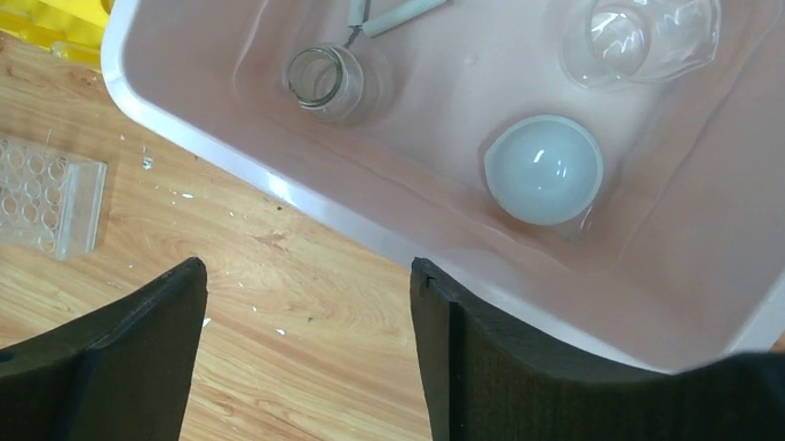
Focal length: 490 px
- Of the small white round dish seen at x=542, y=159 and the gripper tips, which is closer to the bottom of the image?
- The gripper tips
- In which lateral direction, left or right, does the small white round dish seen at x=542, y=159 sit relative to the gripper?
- Right
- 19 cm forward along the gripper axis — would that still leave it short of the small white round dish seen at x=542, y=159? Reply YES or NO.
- NO
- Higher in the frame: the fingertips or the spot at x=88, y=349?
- The fingertips
